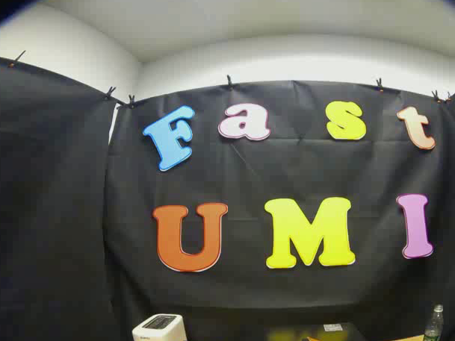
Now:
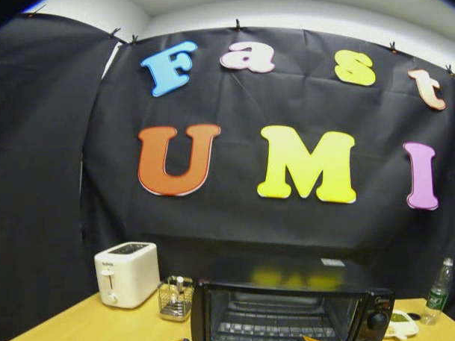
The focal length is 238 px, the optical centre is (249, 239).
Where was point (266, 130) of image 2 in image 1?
[269, 205]
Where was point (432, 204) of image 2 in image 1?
[427, 251]
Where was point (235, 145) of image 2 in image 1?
[242, 221]
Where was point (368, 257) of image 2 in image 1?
[369, 309]
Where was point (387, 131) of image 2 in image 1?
[380, 186]
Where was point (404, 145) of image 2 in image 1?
[397, 199]
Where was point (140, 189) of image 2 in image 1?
[162, 266]
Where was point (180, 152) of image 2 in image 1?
[193, 231]
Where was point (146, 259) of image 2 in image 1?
[175, 330]
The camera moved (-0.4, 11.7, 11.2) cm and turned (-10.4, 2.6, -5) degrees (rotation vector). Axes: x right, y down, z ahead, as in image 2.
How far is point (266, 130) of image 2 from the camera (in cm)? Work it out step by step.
In image 1: (269, 205)
Lens distortion: too large to triangulate
Depth ~ 73.5 cm
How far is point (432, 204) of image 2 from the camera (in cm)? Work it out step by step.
In image 1: (427, 251)
Lens distortion: too large to triangulate
Depth ~ 69.0 cm
